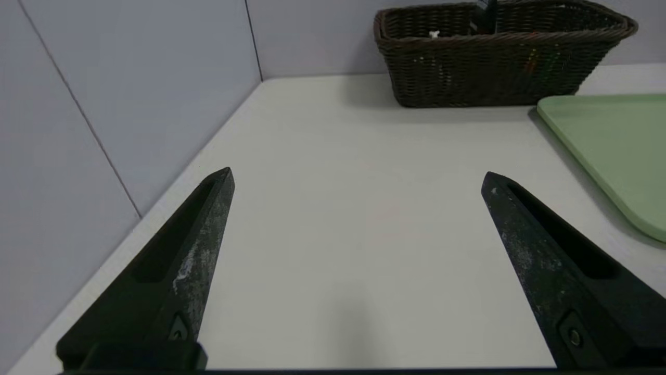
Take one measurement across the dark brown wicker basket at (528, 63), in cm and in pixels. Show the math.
Actual size ≈ 25.4 cm
Opposite edges: (384, 56), (610, 49)
Size in pixels = √((610 − 384)² + (56 − 49)²) = 226 px
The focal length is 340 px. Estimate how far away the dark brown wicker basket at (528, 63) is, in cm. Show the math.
Depth = focal length × actual size ÷ size in pixels = 340 × 25.4 ÷ 226 = 38.2 cm
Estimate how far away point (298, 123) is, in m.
0.476
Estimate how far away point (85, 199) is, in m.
0.267
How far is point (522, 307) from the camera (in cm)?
21.4
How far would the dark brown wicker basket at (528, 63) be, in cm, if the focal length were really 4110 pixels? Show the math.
Depth = focal length × actual size ÷ size in pixels = 4110 × 25.4 ÷ 226 = 461.9 cm
